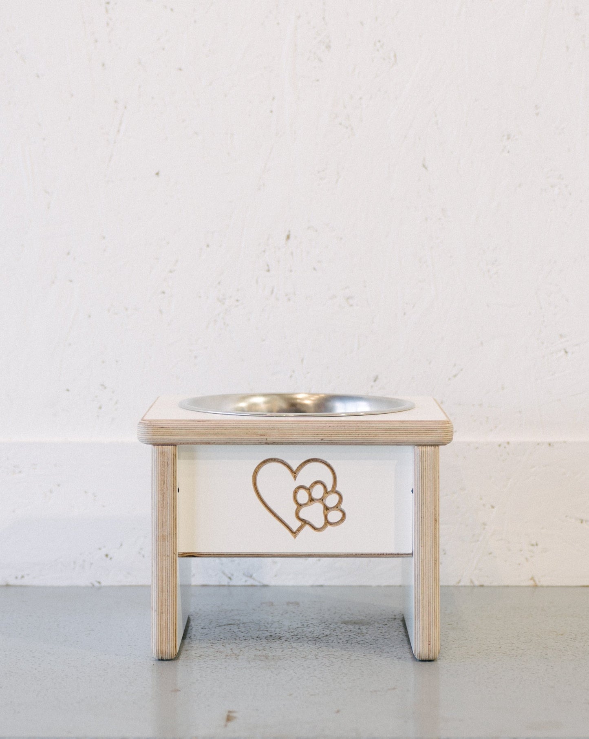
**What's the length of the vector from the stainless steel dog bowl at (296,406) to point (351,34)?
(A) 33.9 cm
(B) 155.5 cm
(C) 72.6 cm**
(A) 33.9 cm

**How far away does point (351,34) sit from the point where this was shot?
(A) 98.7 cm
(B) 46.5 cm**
(A) 98.7 cm

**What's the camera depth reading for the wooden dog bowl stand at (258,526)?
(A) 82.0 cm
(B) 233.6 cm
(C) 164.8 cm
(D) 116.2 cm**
(A) 82.0 cm

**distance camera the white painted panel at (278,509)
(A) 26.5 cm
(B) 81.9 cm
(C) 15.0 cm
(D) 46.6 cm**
(B) 81.9 cm

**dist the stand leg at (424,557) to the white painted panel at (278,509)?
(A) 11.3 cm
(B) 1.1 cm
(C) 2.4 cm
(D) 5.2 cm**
(A) 11.3 cm

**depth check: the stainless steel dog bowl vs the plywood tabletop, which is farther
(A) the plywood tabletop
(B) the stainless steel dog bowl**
(B) the stainless steel dog bowl

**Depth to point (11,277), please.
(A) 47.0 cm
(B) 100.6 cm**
(B) 100.6 cm

